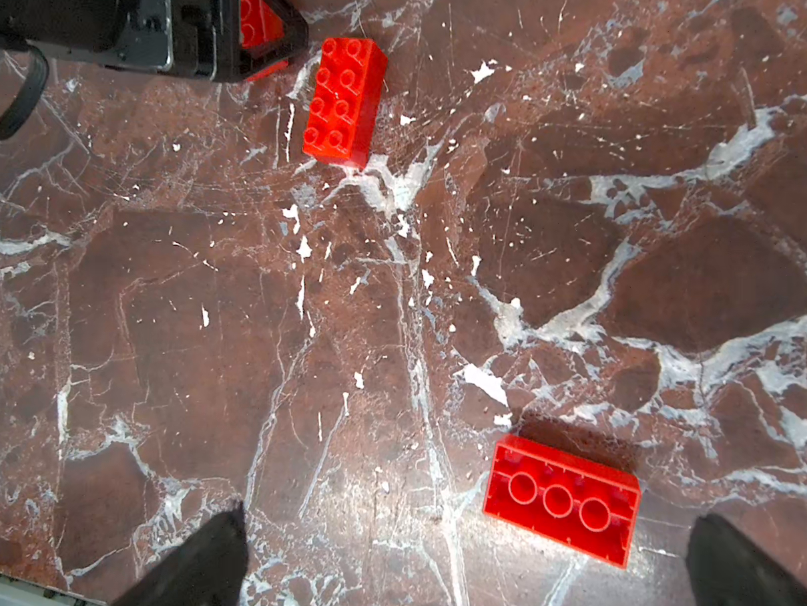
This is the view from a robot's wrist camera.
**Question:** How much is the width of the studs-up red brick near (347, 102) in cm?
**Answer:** 3.6 cm.

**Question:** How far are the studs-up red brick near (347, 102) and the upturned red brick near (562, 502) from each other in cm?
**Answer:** 21.7 cm.

